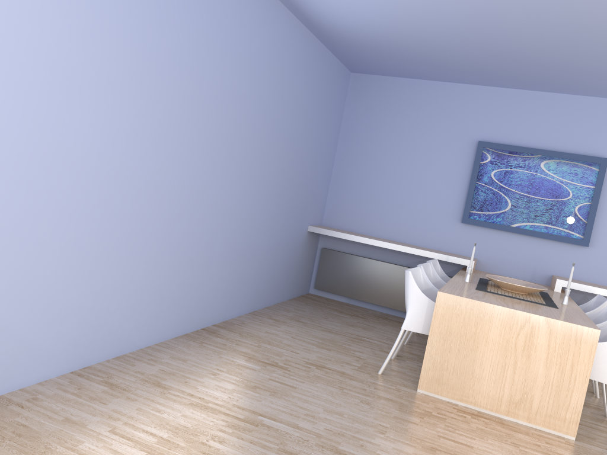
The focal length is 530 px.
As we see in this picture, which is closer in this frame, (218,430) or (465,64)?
(218,430)

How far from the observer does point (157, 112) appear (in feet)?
10.3

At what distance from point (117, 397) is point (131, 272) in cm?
80

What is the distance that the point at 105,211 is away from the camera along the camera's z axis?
2.91 m

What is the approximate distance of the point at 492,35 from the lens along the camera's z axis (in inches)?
163

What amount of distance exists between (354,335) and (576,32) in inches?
119

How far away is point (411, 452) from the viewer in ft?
8.91

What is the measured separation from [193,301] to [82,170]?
5.12ft

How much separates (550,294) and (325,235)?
103 inches

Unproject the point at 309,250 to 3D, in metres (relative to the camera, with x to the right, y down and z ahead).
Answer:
(0.07, 0.27, 6.15)

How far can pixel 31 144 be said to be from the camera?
2386 millimetres

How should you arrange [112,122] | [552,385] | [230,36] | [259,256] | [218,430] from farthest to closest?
[259,256] → [230,36] → [552,385] → [112,122] → [218,430]

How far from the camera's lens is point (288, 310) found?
531 centimetres

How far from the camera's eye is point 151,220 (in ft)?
10.8

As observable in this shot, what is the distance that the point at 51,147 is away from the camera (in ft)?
8.17

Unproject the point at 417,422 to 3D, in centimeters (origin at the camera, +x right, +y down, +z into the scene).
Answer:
(67, 116, 312)

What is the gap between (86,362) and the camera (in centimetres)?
302

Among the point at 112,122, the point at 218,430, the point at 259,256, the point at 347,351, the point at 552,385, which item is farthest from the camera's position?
the point at 259,256

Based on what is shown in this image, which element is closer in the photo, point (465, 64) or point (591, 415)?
point (591, 415)

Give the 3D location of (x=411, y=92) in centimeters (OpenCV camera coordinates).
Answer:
(123, -154, 599)

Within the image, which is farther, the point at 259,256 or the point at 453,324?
the point at 259,256

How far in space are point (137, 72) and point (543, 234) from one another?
4325 millimetres

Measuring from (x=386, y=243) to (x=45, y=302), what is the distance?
3698 millimetres
